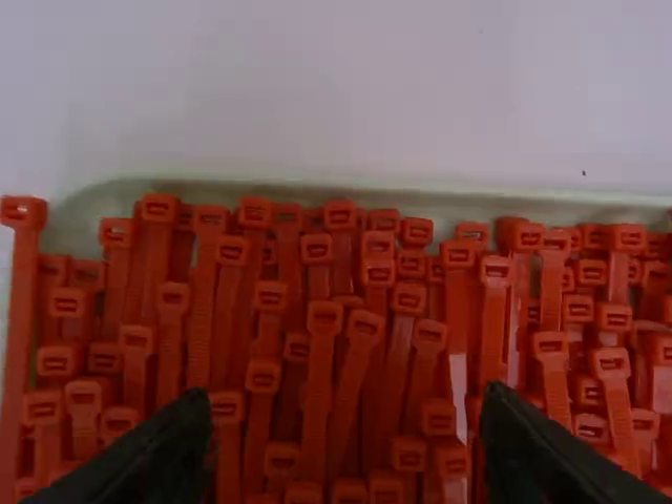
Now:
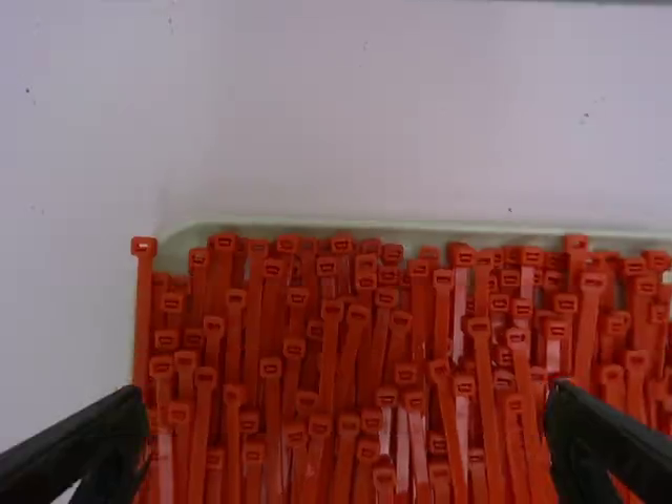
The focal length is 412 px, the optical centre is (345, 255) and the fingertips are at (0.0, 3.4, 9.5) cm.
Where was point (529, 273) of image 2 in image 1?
[623, 264]
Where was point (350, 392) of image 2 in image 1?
[350, 446]
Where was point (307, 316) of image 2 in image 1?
[284, 326]
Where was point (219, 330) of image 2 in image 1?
[145, 346]
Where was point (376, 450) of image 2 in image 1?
out of view
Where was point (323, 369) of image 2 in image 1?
[309, 409]
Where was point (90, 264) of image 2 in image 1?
out of view
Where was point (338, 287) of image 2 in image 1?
[333, 281]
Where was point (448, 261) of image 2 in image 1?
[499, 245]
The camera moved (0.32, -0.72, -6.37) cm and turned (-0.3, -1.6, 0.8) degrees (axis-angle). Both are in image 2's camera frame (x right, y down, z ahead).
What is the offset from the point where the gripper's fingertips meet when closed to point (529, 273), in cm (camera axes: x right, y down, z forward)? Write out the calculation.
In image 1: (623, 264)
Lens distortion: small
Corrected for the turn = (623, 264) rotated by (0.3, 1.6, -0.8) degrees = (640, 258)
Parallax in x = 640 - 529 = 111 px
Pixels from centre = 640 - 345 = 295 px
Depth = (focal length × move right - pixels from centre × move ahead) / parallax = (412 × 0.32 - 295 × (-6.37)) / 111 = (131.84 - (-1879.15)) / 111 = 2010.99 / 111 = 18.1 cm
Right of the camera = (x - centre x) × depth / focal length = (529 - 345) × 18.1 / 412 = 8.1 cm
Down from the camera = (y - centre y) × depth / focal length = (273 - 255) × 18.1 / 412 = 0.8 cm
Offset = (right, down, depth) - fingertips = (8.1, 0.8, 18.1) - (0.0, 3.4, 9.5) = (8.1, -2.6, 8.6) cm
Would closing now pinch that exact spot? no
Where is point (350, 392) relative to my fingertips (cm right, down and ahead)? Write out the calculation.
In image 1: (350, 446)
Lens distortion: small
Corrected for the turn = (350, 446) rotated by (0.3, 1.6, -0.8) degrees = (364, 443)
Parallax in y = 443 - 392 = 51 px
Pixels from centre = 443 - 255 = 188 px
Depth = (focal length × move down - pixels from centre × move ahead) / parallax = (412 × (-0.72) - 188 × (-6.37)) / 51 = (-296.64 - (-1197.56)) / 51 = 900.92 / 51 = 17.7 cm
Right of the camera = (x - centre x) × depth / focal length = (350 - 345) × 17.7 / 412 = 0.2 cm
Down from the camera = (y - centre y) × depth / focal length = (392 - 255) × 17.7 / 412 = 5.9 cm
Offset = (right, down, depth) - fingertips = (0.2, 5.9, 17.7) - (0.0, 3.4, 9.5) = (0.2, 2.5, 8.2) cm
Would closing now pinch that exact spot? no
